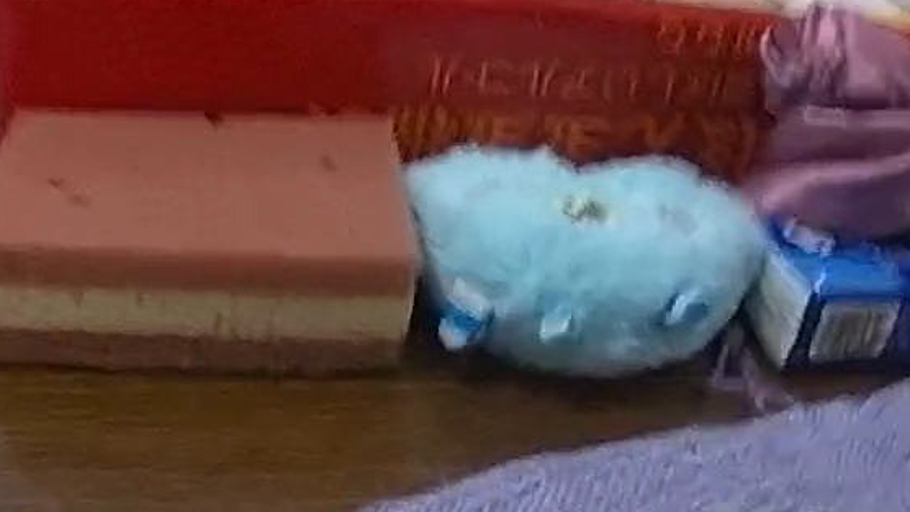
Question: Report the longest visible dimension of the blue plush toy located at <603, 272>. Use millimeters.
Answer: 77 millimeters

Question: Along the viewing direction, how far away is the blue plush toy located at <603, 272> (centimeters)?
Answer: 25.9 centimeters

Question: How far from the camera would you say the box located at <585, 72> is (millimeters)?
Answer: 319 millimeters

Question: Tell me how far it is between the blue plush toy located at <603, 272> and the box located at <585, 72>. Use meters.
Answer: 0.082 meters

